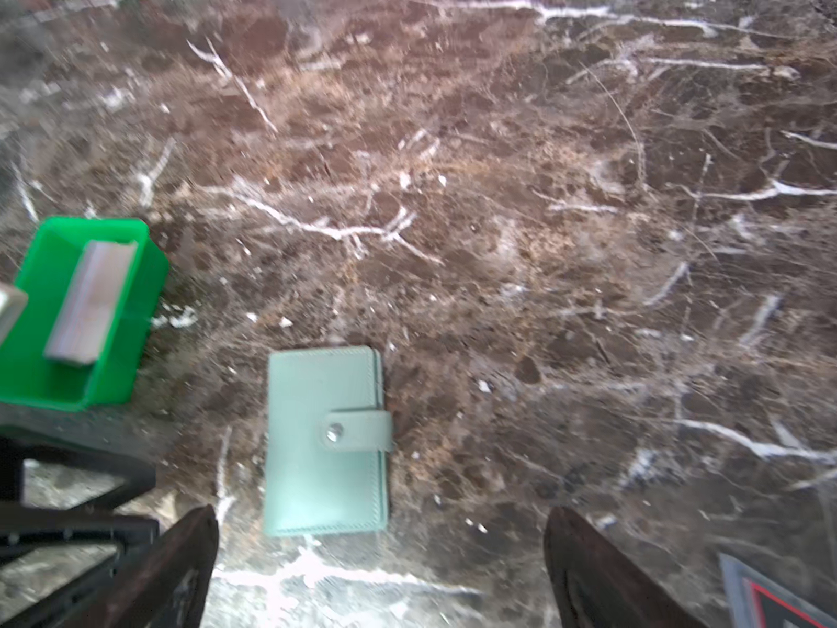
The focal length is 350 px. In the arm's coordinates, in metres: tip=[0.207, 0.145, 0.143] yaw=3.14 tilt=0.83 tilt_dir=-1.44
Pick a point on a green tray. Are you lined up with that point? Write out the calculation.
Green tray: at (21, 378)
Spot straight below the gripper: (406, 492)
Error right in the picture ≈ -0.279 m
Error up in the picture ≈ 0.075 m
Picture right, in the arm's axes = (cos(yaw), sin(yaw)) = (cos(3.14), sin(3.14)) = (-1.000, 0.002)
Picture up, in the arm's axes = (-sin(yaw), cos(yaw)) = (-0.002, -1.000)
Move = error right × picture right + error up × picture up = -0.279 × (-1.000, 0.002) + 0.075 × (-0.002, -1.000) = (0.279, -0.076) m
Target = tip + move = (0.207, 0.145) + (0.279, -0.076) = (0.486, 0.069) m
Distance to move = √(0.279² + (-0.076)²) = 0.289 m
Lined up (within 0.02 m)? 0.289 ≥ 0.02, so no
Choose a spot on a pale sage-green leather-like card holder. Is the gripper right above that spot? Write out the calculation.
Pale sage-green leather-like card holder: at (327, 419)
Spot straight below the gripper: (406, 492)
Error right in the picture ≈ -0.048 m
Error up in the picture ≈ 0.041 m
Picture right, in the arm's axes = (cos(yaw), sin(yaw)) = (cos(3.14), sin(3.14)) = (-1.000, 0.002)
Picture up, in the arm's axes = (-sin(yaw), cos(yaw)) = (-0.002, -1.000)
Move = error right × picture right + error up × picture up = -0.048 × (-1.000, 0.002) + 0.041 × (-0.002, -1.000) = (0.048, -0.041) m
Target = tip + move = (0.207, 0.145) + (0.048, -0.041) = (0.255, 0.104) m
Distance to move = √(0.048² + (-0.041)²) = 0.063 m
Lined up (within 0.02 m)? 0.063 ≥ 0.02, so no
